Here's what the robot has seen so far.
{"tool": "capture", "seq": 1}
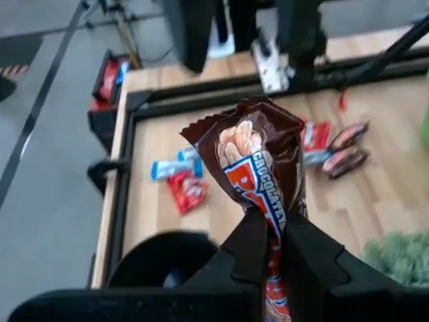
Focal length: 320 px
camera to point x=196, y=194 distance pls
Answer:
approximately 21 inches
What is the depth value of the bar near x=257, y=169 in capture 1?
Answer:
approximately 4 inches
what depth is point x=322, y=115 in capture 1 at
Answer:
approximately 24 inches
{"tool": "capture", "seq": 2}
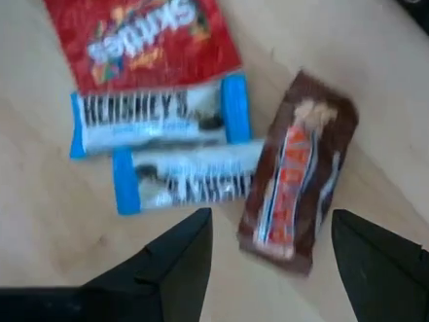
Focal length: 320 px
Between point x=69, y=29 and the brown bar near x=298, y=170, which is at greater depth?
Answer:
point x=69, y=29
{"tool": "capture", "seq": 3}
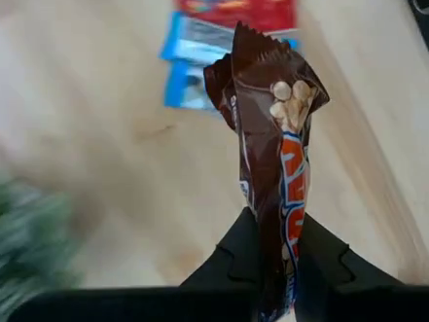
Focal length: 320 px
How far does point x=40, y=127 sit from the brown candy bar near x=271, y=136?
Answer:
approximately 9 inches
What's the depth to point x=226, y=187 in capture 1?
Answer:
approximately 4 inches
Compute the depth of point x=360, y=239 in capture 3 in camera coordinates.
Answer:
approximately 10 inches
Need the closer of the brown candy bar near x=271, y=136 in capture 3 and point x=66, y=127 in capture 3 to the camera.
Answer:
the brown candy bar near x=271, y=136 in capture 3
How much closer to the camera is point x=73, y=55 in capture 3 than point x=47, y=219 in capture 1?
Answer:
55 inches
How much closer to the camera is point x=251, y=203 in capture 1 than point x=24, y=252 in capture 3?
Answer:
3 inches
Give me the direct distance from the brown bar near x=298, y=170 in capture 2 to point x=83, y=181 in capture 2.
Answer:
approximately 4 inches
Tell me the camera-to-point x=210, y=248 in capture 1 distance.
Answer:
approximately 15 inches
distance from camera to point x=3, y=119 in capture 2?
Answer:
approximately 7 inches
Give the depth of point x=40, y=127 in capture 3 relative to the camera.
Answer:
approximately 10 inches
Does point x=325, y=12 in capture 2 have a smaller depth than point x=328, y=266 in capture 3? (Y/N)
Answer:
N
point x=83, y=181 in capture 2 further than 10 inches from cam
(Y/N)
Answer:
N
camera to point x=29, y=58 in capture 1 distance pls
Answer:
approximately 106 inches
